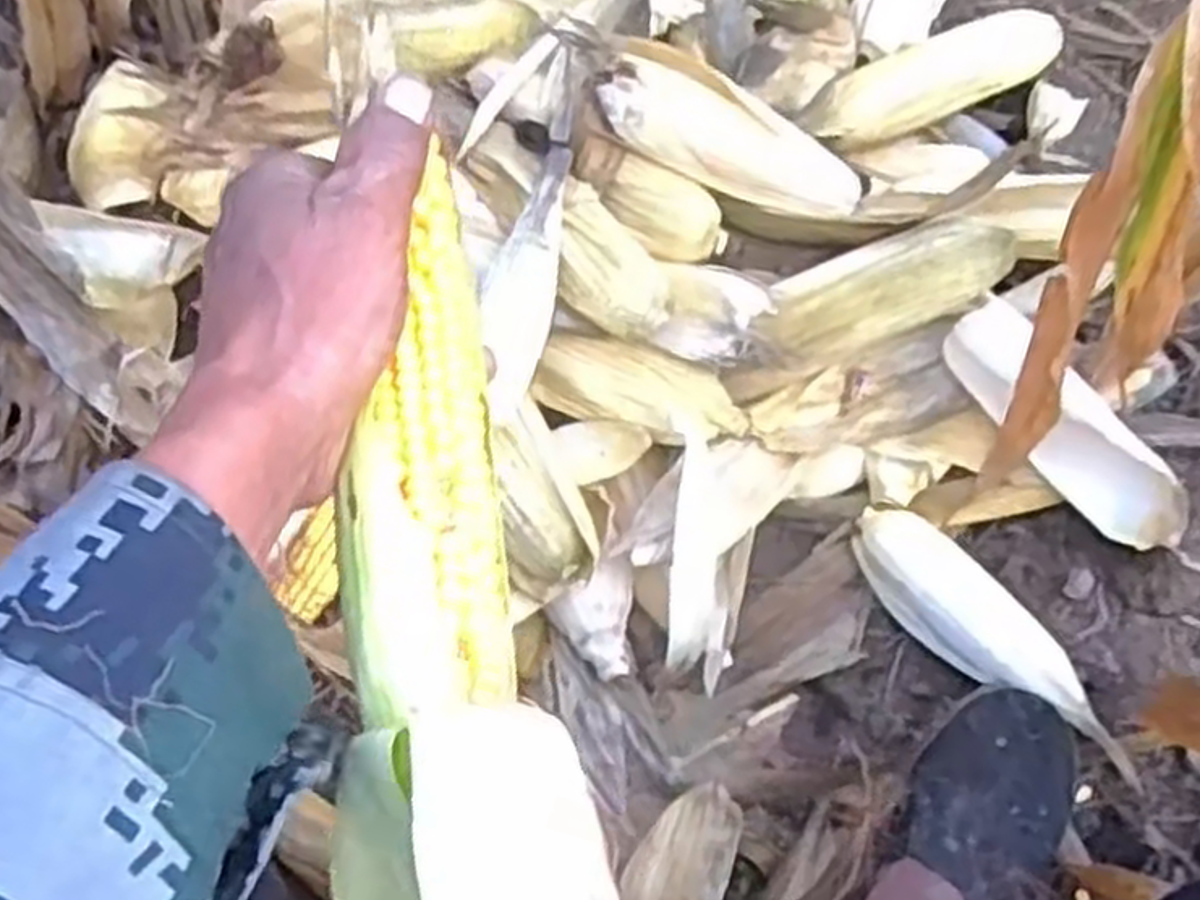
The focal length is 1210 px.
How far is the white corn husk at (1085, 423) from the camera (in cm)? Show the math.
Endpoints: (959, 319), (1175, 547)
Physical size ≈ 21.9 cm
Size in pixels = √((1175 − 959)² + (547 − 319)²) = 314 px
Distance = focal length × physical size / size in pixels = 1210 × 21.9 / 314 = 84.4 cm
